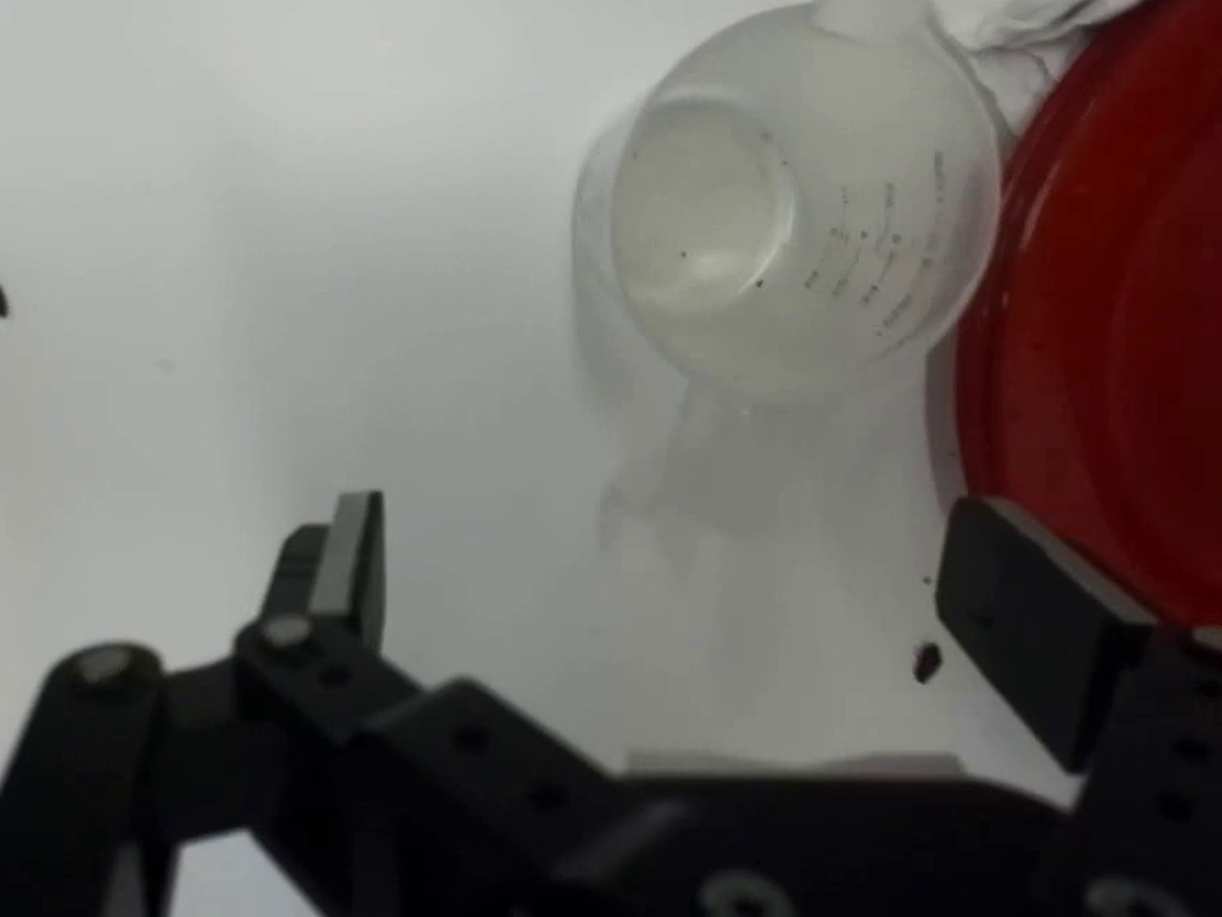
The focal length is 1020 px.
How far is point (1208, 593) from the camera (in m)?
0.304
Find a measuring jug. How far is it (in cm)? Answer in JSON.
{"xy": [809, 233], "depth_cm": 29.3}
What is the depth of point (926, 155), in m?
0.290
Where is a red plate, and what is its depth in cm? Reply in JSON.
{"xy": [1205, 289], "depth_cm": 28.7}
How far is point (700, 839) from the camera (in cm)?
7.9
